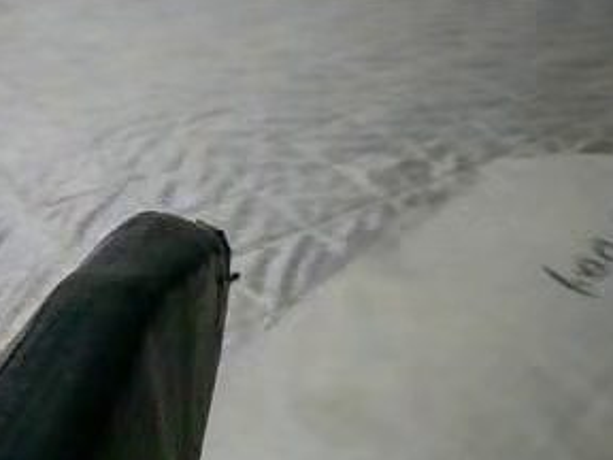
> Less than 0.05m between the lens and pixel (220,314)? Reply YES or NO.
NO.
> hey which is further back, pixel (575,245) or pixel (520,348)
Reply in plain English.
Between pixel (575,245) and pixel (520,348), the one lying at greater depth is pixel (575,245).
> Need depth of pixel (145,99) from the camera. (in m) Reply in plain English.
Relative to the camera, pixel (145,99) sits at a depth of 1.110m.
> Less than 0.8m between the lens and pixel (433,388)? Reply YES or NO.
YES.
> For the log: distance between pixel (575,245) and pixel (1,224) in m? Reply in plain English.
The straight-line distance between pixel (575,245) and pixel (1,224) is 0.594m.
